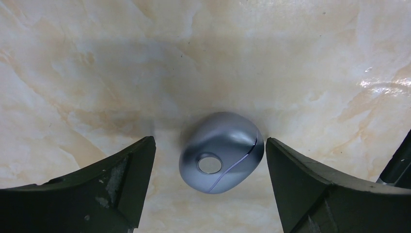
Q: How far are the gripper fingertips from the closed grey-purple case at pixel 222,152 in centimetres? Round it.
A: 2
